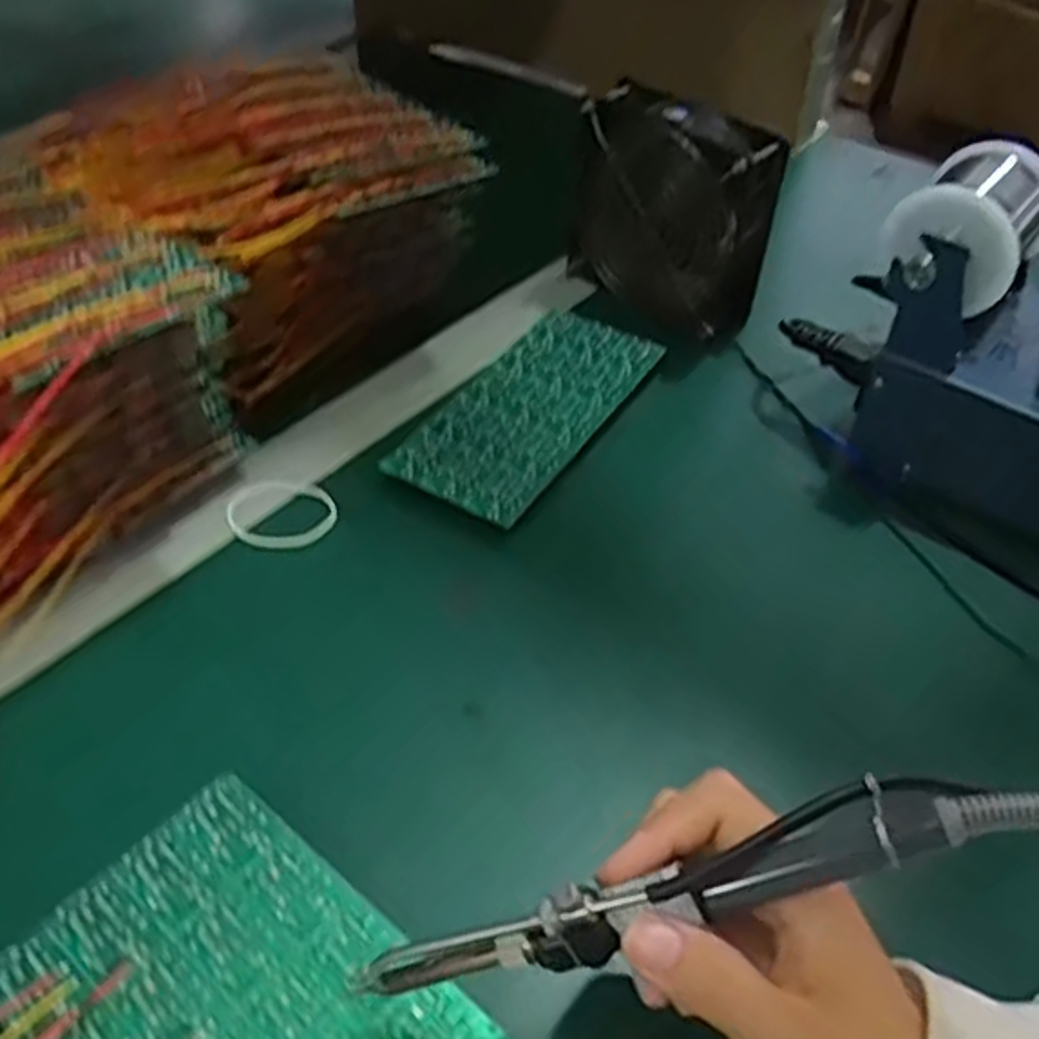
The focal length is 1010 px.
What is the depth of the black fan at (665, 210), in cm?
58.9
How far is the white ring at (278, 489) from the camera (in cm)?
49.7
